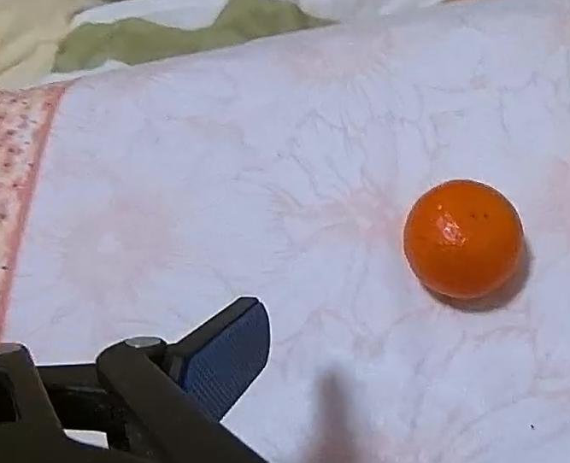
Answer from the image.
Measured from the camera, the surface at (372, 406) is 19cm away.
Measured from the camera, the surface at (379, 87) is 26cm away.
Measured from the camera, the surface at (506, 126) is 23cm away.
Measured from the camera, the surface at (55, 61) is 64cm away.
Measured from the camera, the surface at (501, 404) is 18cm away.
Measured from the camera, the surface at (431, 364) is 20cm away.
